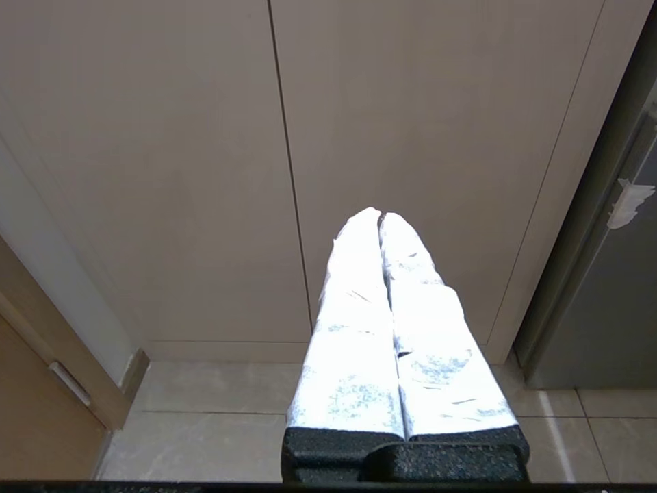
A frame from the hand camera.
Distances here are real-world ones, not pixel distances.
Query: Pixel [652, 35] from pixel [280, 114], distance? Tell me briefly.
Result: About 56.3 cm apart.
Query: depth of pixel [33, 77]
Tell me briefly.
Result: 68.4 cm, roughly.
Query: Looking at this photo, what's the depth of pixel [263, 350]? Tell me briefly.
Result: 125.0 cm from the camera.
Query: Which one's nearer, pixel [649, 448] or pixel [311, 82]? Answer in a sentence.
Result: It's pixel [311, 82].
Query: depth of pixel [280, 114]
Tell me briefly.
Result: 71.6 cm or so.
